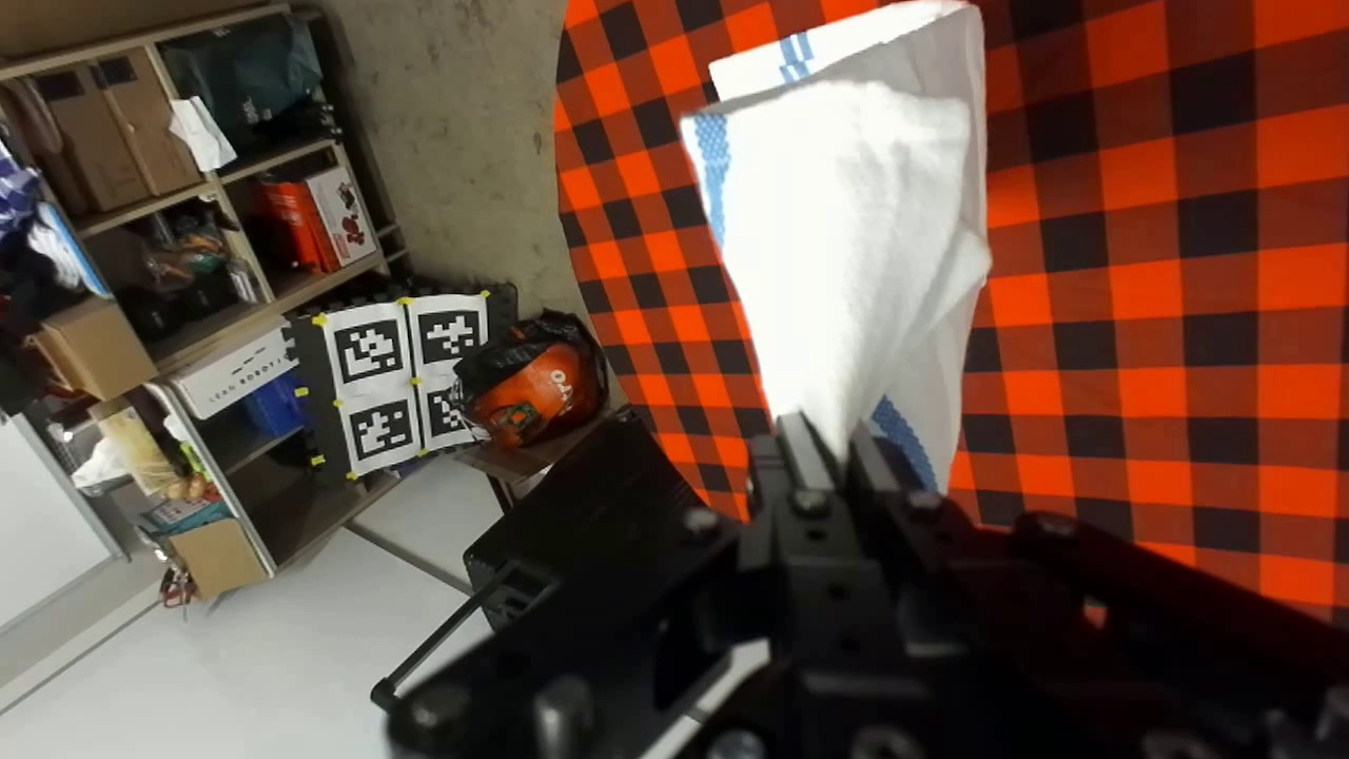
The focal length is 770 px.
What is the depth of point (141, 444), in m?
1.67
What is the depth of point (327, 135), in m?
2.03
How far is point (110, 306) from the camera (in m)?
1.55
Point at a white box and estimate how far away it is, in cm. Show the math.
Location: (217, 381)
Endpoints: (182, 399), (286, 350)
Size in the image = sqrt((286 - 182)^2 + (399 - 350)^2) = 115 px
Physical size: about 26.8 cm
Distance = focal length * physical size / size in the image = 770 * 26.8 / 115 = 179.4 cm
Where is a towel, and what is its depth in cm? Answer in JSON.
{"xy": [840, 156], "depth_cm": 16.5}
